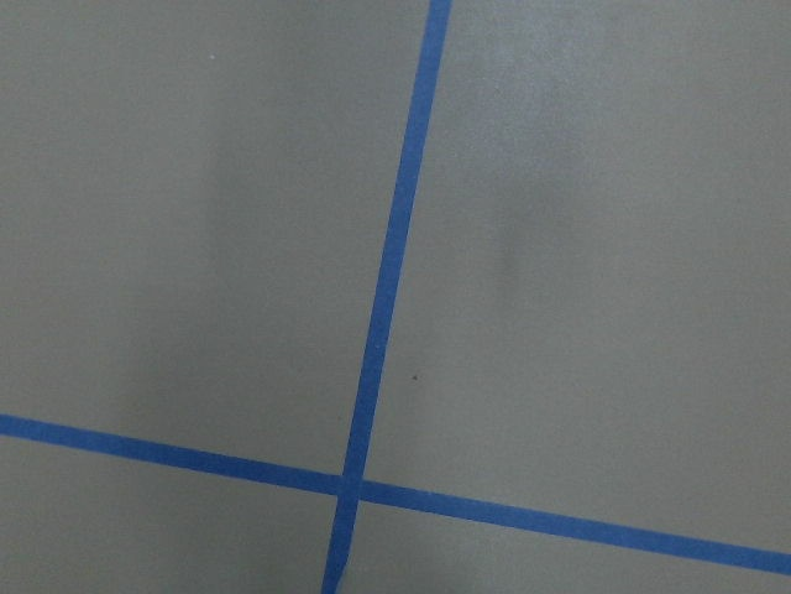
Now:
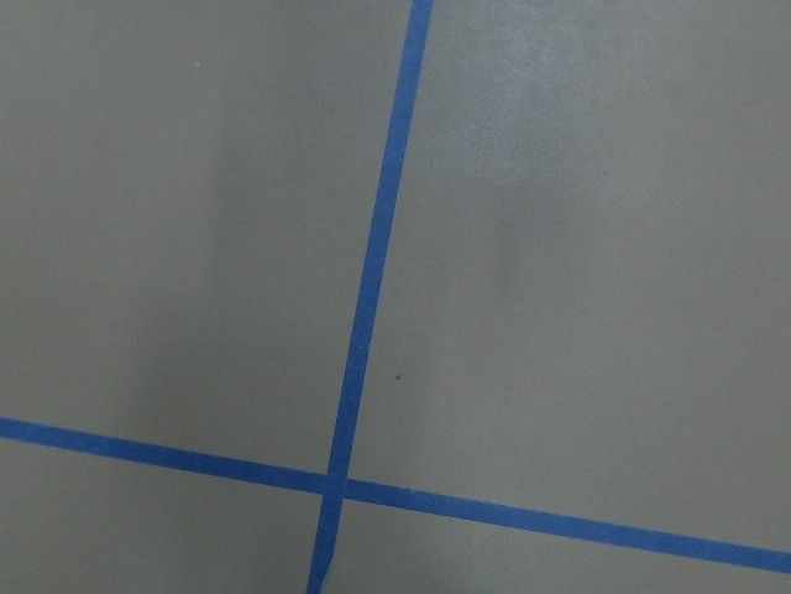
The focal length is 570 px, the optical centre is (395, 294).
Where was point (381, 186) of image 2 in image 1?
[399, 182]
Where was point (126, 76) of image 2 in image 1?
[138, 67]
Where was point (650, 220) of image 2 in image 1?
[673, 219]
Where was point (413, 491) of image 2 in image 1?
[429, 493]
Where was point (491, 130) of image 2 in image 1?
[511, 126]
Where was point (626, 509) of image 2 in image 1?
[645, 512]
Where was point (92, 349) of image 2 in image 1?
[102, 347]
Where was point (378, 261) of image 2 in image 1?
[396, 259]
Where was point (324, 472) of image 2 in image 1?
[339, 473]
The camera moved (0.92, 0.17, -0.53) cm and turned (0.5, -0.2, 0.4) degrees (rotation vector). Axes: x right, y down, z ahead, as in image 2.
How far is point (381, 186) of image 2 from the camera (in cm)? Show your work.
In image 1: (399, 182)
Lens distortion: small
With the camera's turn undone = (399, 182) rotated by (-0.5, 0.2, -0.4) degrees = (400, 187)
Parallax in x = 400 − 381 = 19 px
Pixels from centre = 400 − 395 = 5 px
Depth = (focal length × move right − pixels from centre × move ahead) / parallax = (570 × 0.92 − 5 × (-0.53)) / 19 = (524.4 − (-2.65)) / 19 = 527.05 / 19 = 27.7 cm
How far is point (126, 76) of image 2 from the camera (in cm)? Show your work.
In image 1: (138, 67)
Lens distortion: small
With the camera's turn undone = (138, 67) rotated by (-0.5, 0.2, -0.4) degrees = (140, 75)
Parallax in x = 140 − 126 = 14 px
Pixels from centre = 140 − 395 = -255 px
Depth = (focal length × move right − pixels from centre × move ahead) / parallax = (570 × 0.92 − (-255) × (-0.53)) / 14 = (524.4 − 135.15) / 14 = 389.25 / 14 = 27.8 cm
